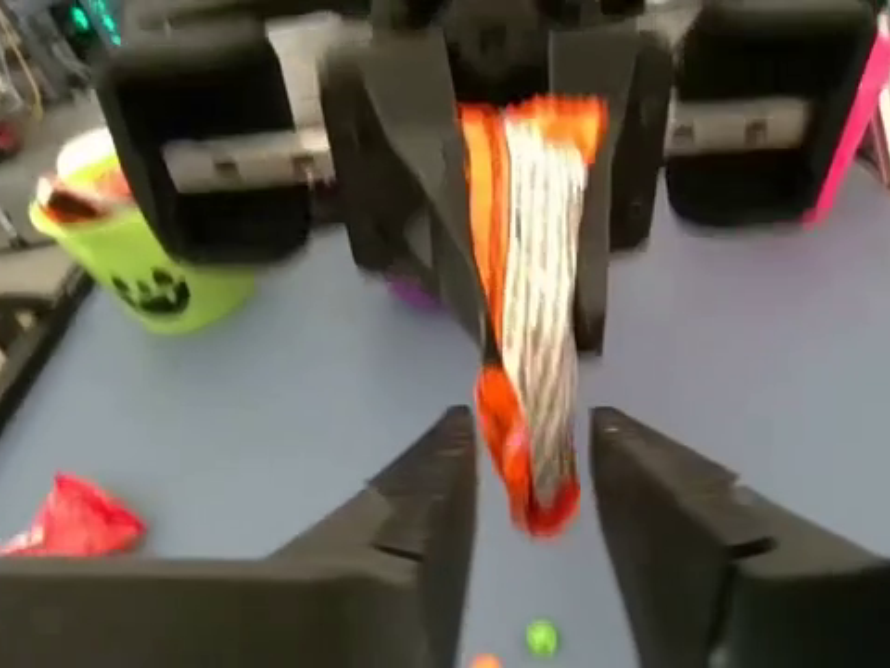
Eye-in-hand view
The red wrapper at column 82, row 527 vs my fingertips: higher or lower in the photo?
Lower.
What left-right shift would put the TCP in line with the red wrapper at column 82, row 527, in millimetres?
Left by 241 millimetres.
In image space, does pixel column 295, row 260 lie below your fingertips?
No.
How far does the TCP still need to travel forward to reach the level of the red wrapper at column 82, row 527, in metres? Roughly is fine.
About 0.19 metres.
